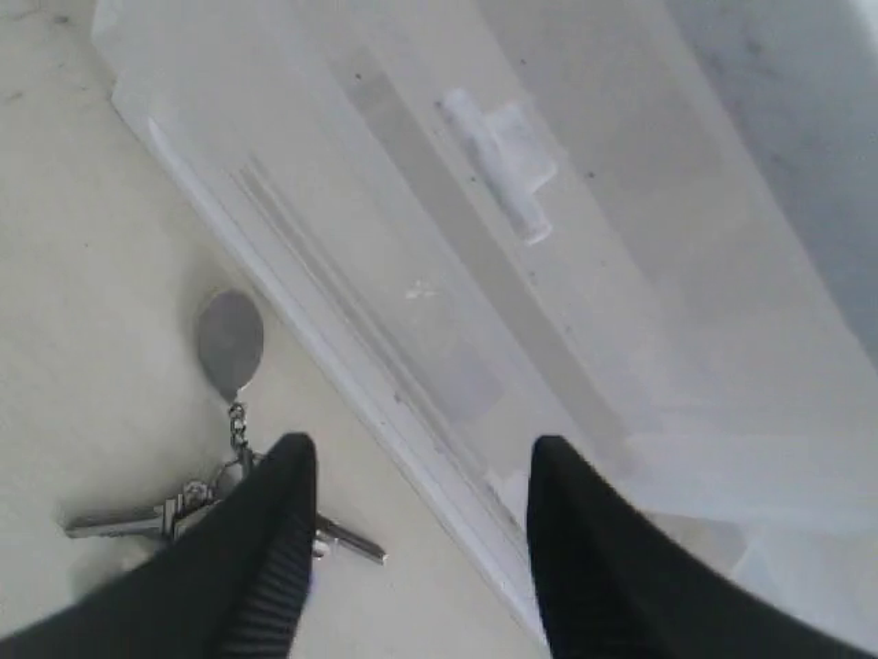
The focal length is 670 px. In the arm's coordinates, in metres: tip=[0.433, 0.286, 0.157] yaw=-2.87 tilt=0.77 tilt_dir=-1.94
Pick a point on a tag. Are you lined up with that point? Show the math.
Tag: pixel (229, 343)
Going straight down, the gripper lands at: (211, 470)
Gap right in the picture ≈ 0.002 m
Gap up in the picture ≈ 0.047 m
Picture right, in the arm's axes = (cos(yaw), sin(yaw)) = (cos(-2.87), sin(-2.87)) = (-0.963, -0.268)
Picture up, in the arm's axes = (-sin(yaw), cos(yaw)) = (0.268, -0.963)
Move = gap right * picture right + gap up * picture up = 0.002 * (-0.963, -0.268) + 0.047 * (0.268, -0.963) = (0.011, -0.046) m
New position = tip + move = (0.433, 0.286) + (0.011, -0.046) = (0.444, 0.240) m
Distance to move = sqrt(0.011^2 + (-0.046)^2) = 0.047 m
Lined up (within 0.02 m)? 0.047 >= 0.02, so no
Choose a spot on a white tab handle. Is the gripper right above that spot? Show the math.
White tab handle: pixel (501, 158)
Going straight down, the gripper lands at: (211, 470)
Gap right in the picture ≈ -0.001 m
Gap up in the picture ≈ 0.053 m
Picture right, in the arm's axes = (cos(yaw), sin(yaw)) = (cos(-2.87), sin(-2.87)) = (-0.963, -0.268)
Picture up, in the arm's axes = (-sin(yaw), cos(yaw)) = (0.268, -0.963)
Move = gap right * picture right + gap up * picture up = -0.001 * (-0.963, -0.268) + 0.053 * (0.268, -0.963) = (0.015, -0.051) m
New position = tip + move = (0.433, 0.286) + (0.015, -0.051) = (0.448, 0.235) m
Distance to move = sqrt(0.015^2 + (-0.051)^2) = 0.053 m
Lined up (within 0.02 m)? 0.053 >= 0.02, so no
